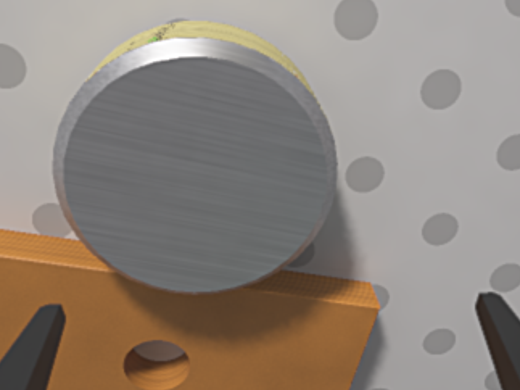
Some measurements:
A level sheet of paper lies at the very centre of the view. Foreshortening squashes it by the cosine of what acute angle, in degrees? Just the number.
27
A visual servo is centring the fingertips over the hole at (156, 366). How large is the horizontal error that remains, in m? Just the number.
0.093
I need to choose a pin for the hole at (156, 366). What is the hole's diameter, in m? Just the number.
0.026
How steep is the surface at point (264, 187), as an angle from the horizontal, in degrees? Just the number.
0
